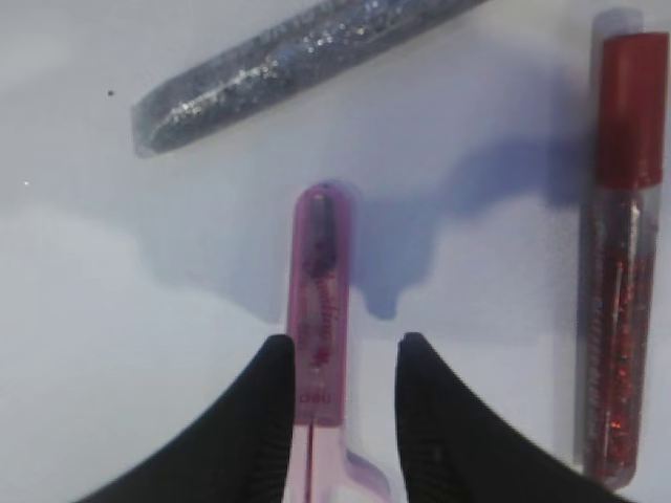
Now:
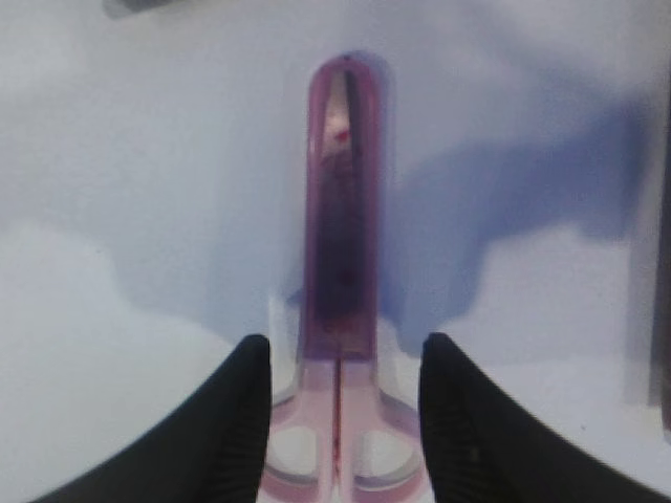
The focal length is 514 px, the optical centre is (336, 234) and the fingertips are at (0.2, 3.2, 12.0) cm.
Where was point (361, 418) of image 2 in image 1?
[329, 475]
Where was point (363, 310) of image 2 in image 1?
[334, 383]
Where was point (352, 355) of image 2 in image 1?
[324, 421]
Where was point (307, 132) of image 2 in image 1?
[292, 242]
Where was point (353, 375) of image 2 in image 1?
[324, 439]
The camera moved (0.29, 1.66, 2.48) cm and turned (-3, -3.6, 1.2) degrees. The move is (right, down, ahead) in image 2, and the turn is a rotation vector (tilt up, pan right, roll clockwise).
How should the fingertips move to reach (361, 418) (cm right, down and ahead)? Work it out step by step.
Same point in image 1: (329, 475)
Lens distortion: small
Corrected for the turn = (329, 475) rotated by (3, 3.6, -1.2) degrees = (366, 443)
Shift in y = 443 − 418 = 25 px
Pixels from centre = 443 − 234 = 209 px
Depth = (focal length × move down − pixels from centre × move ahead) ÷ shift = (514 × 1.66 − 209 × 2.48) ÷ 25 = (853.24 − 518.32) ÷ 25 = 334.92 ÷ 25 = 13.4 cm
Right of the camera = (x − centre x) × depth ÷ focal length = (361 − 336) × 13.4 ÷ 514 = 0.7 cm
Down from the camera = (y − centre y) × depth ÷ focal length = (418 − 234) × 13.4 ÷ 514 = 4.8 cm
Offset = (right, down, depth) − fingertips = (0.7, 4.8, 13.4) − (0.2, 3.2, 12.0) = (0.5, 1.6, 1.4) cm
Would the fingertips close on that exact spot? no
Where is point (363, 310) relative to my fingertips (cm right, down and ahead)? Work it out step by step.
Same point in image 1: (334, 383)
Lens distortion: small
Corrected for the turn = (334, 383) rotated by (3, 3.6, -1.2) degrees = (369, 354)
Shift in y = 354 − 310 = 44 px
Pixels from centre = 354 − 234 = 120 px
Depth = (focal length × move down − pixels from centre × move ahead) ÷ shift = (514 × 1.66 − 120 × 2.48) ÷ 44 = (853.24 − 297.6) ÷ 44 = 555.64 ÷ 44 = 12.6 cm
Right of the camera = (x − centre x) × depth ÷ focal length = (363 − 336) × 12.6 ÷ 514 = 0.7 cm
Down from the camera = (y − centre y) × depth ÷ focal length = (310 − 234) × 12.6 ÷ 514 = 1.9 cm
Offset = (right, down, depth) − fingertips = (0.7, 1.9, 12.6) − (0.2, 3.2, 12.0) = (0.5, -1.3, 0.6) cm
Would the fingertips close on that exact spot? maybe
